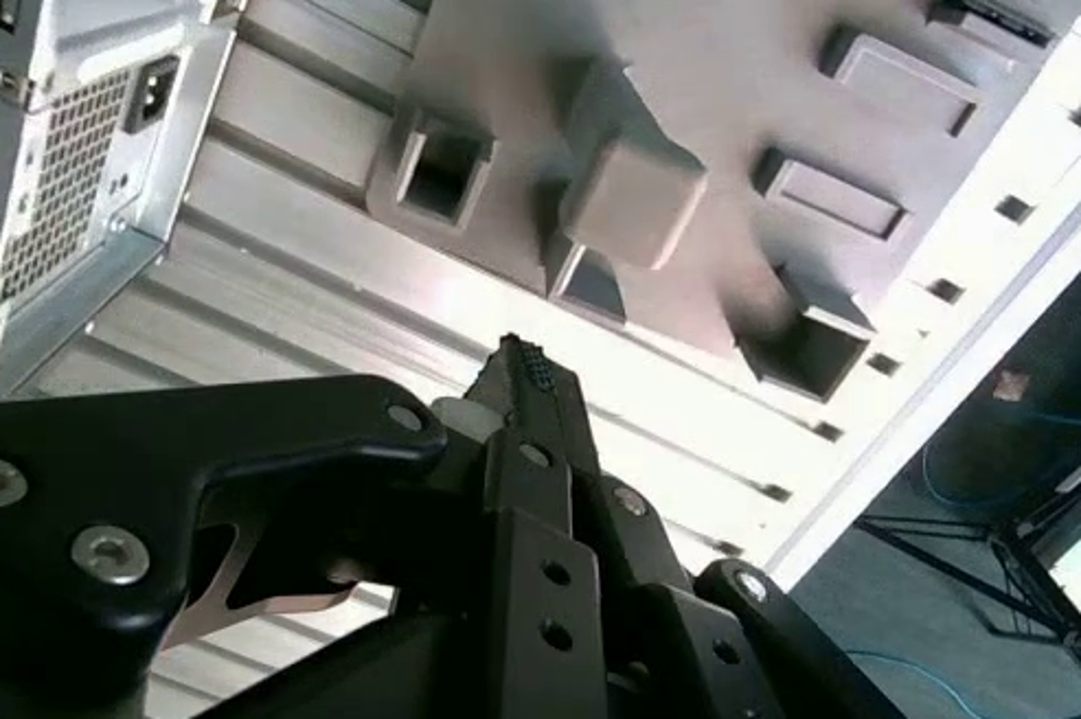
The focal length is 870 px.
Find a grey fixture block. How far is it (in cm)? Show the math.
Pixel: (865, 64)
Edge pixels: (828, 48), (967, 118)
Span in the image = sqrt((967 - 828)^2 + (118 - 48)^2) = 156 px
True span ≈ 5.9 cm
Distance from the camera = focal length * true span / span in the image = 870 * 5.9 / 156 = 32.9 cm
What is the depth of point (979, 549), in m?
1.38
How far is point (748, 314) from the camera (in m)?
0.37
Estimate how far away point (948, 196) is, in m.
0.34
